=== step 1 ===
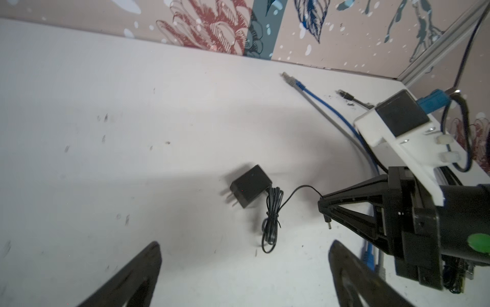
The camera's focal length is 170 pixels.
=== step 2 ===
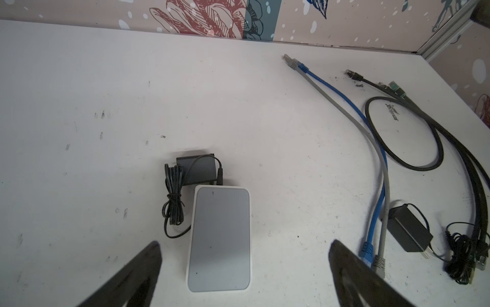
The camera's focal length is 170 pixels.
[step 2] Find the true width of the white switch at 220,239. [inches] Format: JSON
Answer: {"estimate_in": 2.6}
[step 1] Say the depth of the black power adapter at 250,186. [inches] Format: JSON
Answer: {"estimate_in": 9.3}
